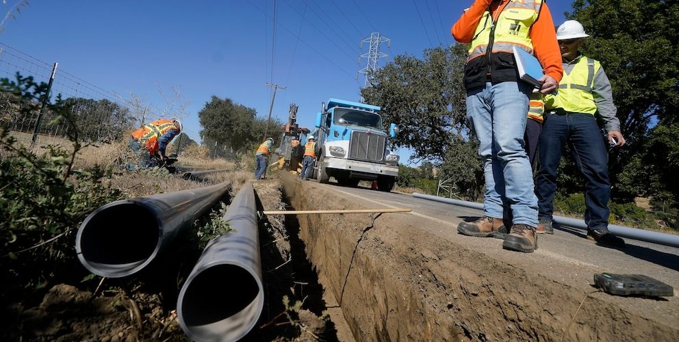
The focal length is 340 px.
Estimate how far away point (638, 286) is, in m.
1.178
